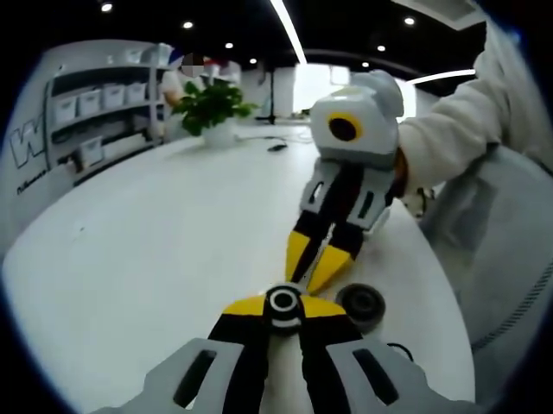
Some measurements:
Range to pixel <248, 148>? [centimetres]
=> About 65.8 cm.
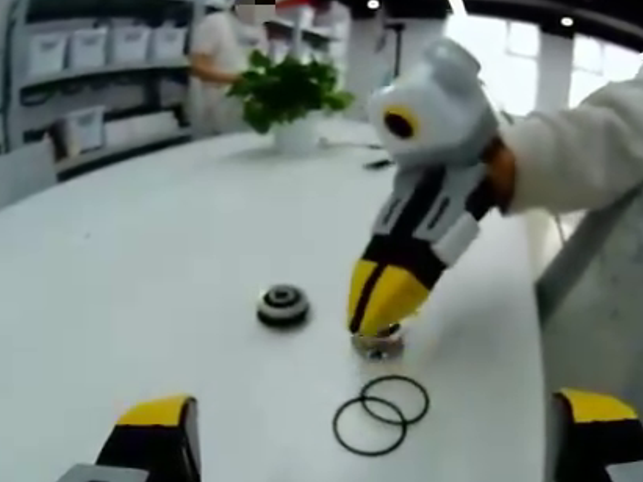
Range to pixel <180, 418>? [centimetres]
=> About 8.5 cm.
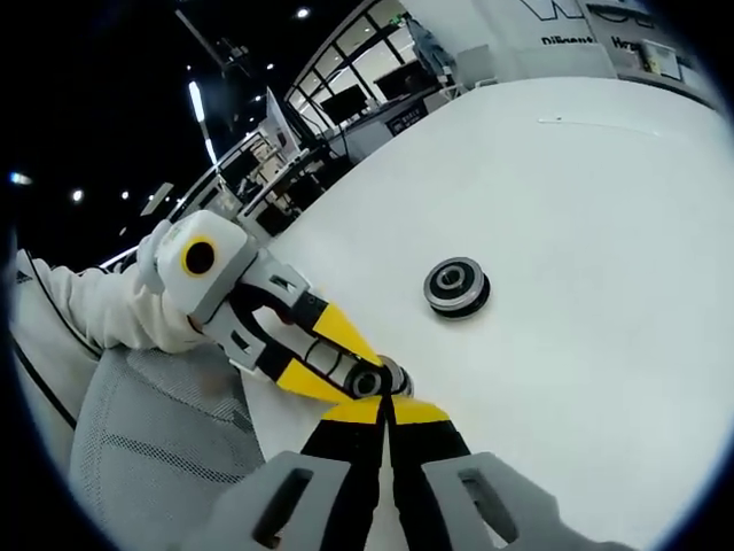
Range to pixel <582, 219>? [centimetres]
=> About 13.8 cm.
